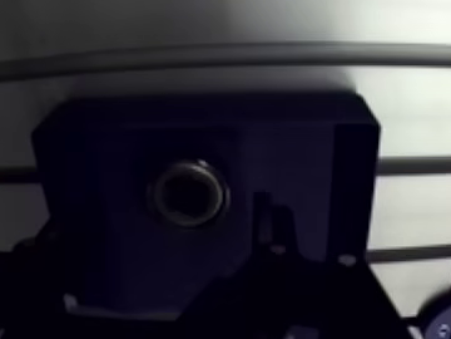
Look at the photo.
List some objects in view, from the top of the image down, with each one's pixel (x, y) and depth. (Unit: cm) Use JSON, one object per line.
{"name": "dark blue plastic block", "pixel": [315, 153], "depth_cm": 19.3}
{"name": "metal ring", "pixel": [187, 193], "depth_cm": 19.4}

